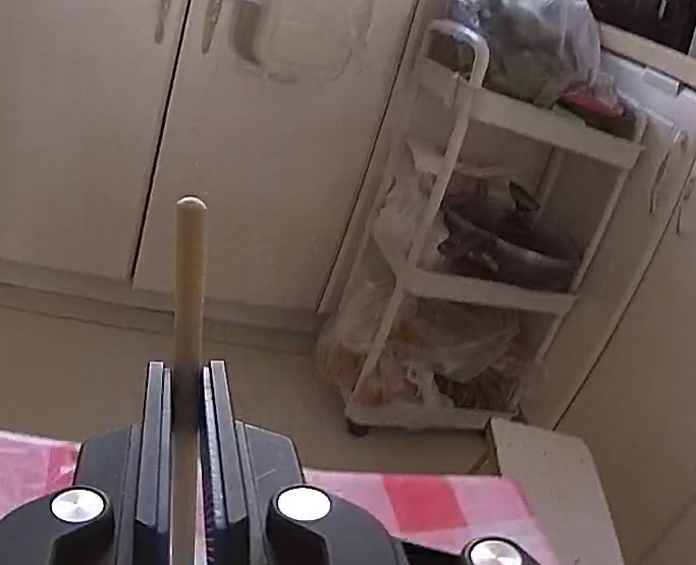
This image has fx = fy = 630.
The white trolley rack near x=486, y=255 — depth? No need to be exact.
Answer: 97 centimeters
Is the gap between the camera and pixel x=617, y=384 smaller than 120 centimeters?
Answer: yes
Estimate the distance from the camera to pixel x=597, y=392. No need to be exact.
Answer: 101 centimeters
How far into the scene is pixel x=78, y=380, counting from the camera? No need to be exact.
Answer: 96 centimeters
What's the depth to pixel x=239, y=248? No need to be exact.
Answer: 112 centimeters
Say how far the white trolley rack near x=486, y=255 is from pixel x=78, y=380. No need to be exact.
Answer: 69 centimeters
Based on this photo, what's the distance between pixel x=504, y=301 and pixel x=597, y=392? No need to be exact.
Answer: 24 centimeters
